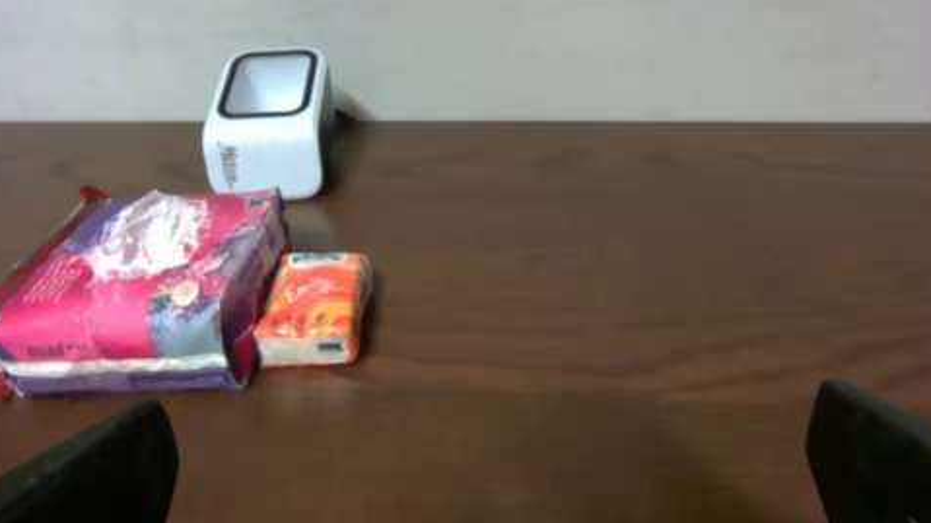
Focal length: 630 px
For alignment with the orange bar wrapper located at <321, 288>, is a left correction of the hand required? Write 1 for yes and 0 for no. 1
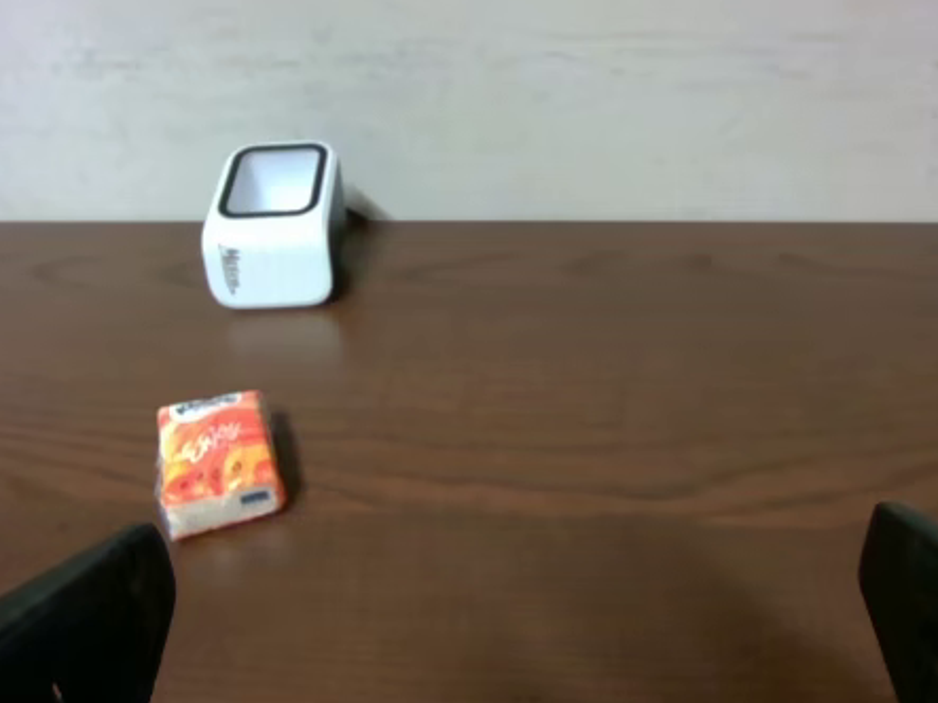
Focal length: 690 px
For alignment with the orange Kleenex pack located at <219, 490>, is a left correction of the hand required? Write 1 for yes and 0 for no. 1
